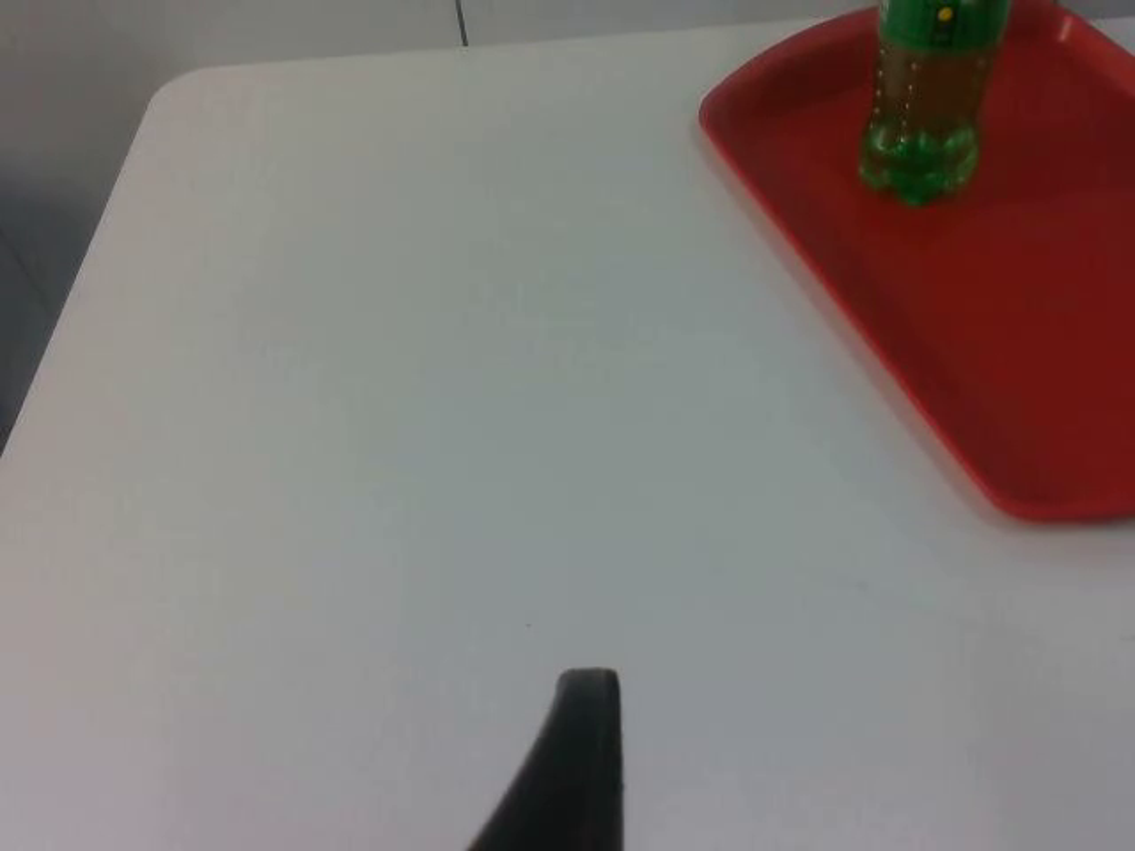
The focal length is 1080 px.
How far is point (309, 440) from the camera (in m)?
0.525
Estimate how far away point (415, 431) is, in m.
0.523
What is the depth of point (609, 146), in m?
0.659
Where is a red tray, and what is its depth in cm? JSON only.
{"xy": [990, 296], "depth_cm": 54.8}
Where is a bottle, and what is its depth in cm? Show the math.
Location: (940, 45)
Endpoints: (875, 90), (979, 104)
Size in the image = √((979 − 875)² + (104 − 90)²) = 105 px
Real size ≈ 5.2 cm
Distance = focal length × real size / size in the image = 1080 × 5.2 / 105 = 53.5 cm
